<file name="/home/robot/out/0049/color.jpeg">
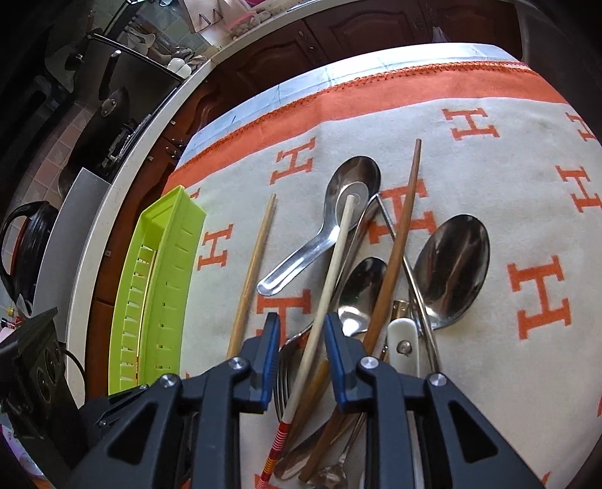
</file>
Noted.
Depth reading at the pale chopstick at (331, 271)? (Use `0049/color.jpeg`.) About 5.3 inches.
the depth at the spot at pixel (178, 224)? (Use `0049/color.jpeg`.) About 8.5 inches.
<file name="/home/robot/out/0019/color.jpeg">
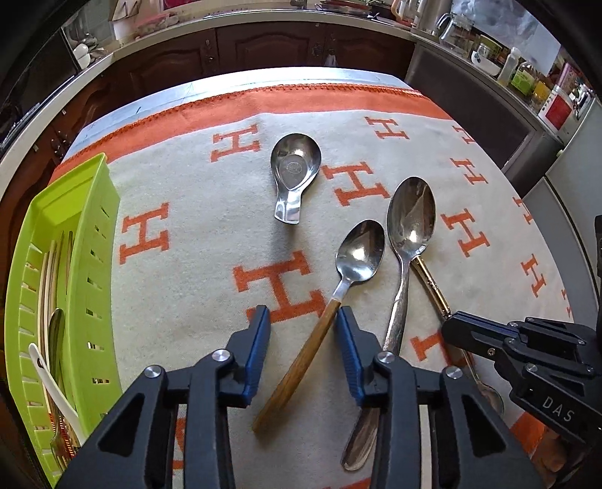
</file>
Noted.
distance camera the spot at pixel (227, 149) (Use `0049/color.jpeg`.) About 11.6 inches.
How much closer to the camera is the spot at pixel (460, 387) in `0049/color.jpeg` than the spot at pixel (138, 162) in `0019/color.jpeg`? 3.7 inches.
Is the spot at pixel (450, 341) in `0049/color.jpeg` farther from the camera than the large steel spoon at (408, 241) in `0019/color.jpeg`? No.
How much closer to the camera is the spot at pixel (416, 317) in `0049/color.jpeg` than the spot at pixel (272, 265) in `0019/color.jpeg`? 1.4 inches.
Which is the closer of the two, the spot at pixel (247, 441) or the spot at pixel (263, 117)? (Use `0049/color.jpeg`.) The spot at pixel (247, 441).
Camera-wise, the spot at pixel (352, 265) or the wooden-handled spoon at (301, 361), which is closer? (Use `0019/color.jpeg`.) The wooden-handled spoon at (301, 361).
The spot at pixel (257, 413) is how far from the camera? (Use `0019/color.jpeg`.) About 4.1 inches.
